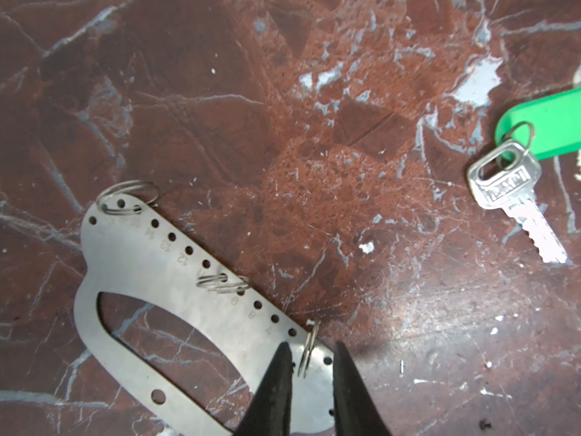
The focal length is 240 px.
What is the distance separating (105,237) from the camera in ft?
0.42

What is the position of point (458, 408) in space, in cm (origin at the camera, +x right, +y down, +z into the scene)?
(7.8, 8.2, 10.6)

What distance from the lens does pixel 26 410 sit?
0.486 ft

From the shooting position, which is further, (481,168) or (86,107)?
(86,107)

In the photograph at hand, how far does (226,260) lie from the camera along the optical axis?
0.394 ft

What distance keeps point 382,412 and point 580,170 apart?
5.13 inches

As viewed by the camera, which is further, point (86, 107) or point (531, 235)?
point (86, 107)

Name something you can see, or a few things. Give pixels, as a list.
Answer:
- keyring (137, 211)
- small split ring (308, 353)

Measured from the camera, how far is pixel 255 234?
11.6 cm

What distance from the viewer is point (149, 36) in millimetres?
117

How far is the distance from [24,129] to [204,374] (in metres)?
0.14

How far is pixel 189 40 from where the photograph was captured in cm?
11.4

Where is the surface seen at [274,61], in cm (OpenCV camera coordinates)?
(-0.6, -6.4, 10.8)

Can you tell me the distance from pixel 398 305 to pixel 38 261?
18.2 cm

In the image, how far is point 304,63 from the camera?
0.11m

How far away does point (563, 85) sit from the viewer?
8.9 centimetres

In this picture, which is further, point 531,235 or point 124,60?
point 124,60

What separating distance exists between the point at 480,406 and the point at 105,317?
0.611 ft
